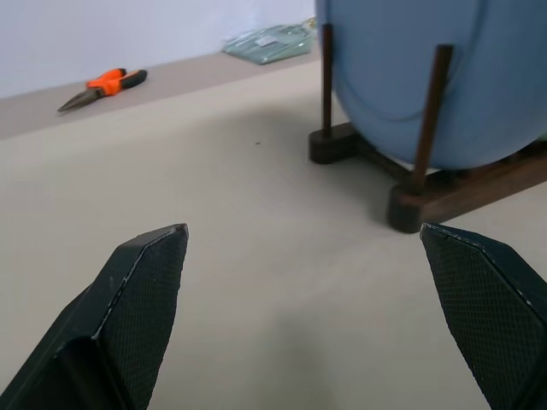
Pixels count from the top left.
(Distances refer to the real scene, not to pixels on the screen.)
distance from the spot at pixel (x=301, y=20) to the spot at pixel (x=255, y=137) is roughly 493 mm
Between the spot at pixel (x=452, y=215) and the spot at pixel (x=255, y=137), the one that lies farther from the camera is the spot at pixel (x=255, y=137).
As the crow flies, the spot at pixel (x=295, y=17) to the spot at pixel (x=256, y=339) is 685 mm.
Along the camera's viewing axis, the spot at pixel (x=348, y=137) is 256 mm out.
In this image, the depth of the spot at pixel (x=377, y=129) is roughly 207 mm.
Judging by eye, the spot at pixel (x=295, y=17) is 666 mm from the camera.
